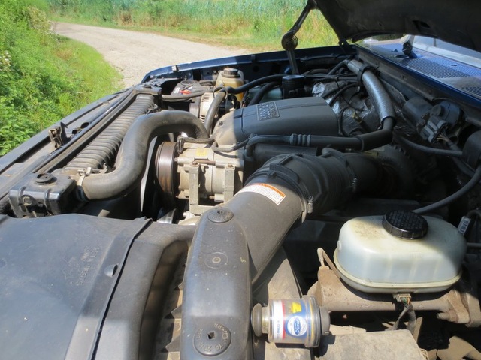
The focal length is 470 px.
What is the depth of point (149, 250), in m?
0.60
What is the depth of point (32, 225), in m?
0.64
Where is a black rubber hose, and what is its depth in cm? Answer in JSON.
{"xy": [329, 140], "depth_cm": 90.2}
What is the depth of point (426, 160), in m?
0.94
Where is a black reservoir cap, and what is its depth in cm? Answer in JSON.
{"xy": [405, 224], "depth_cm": 65.0}
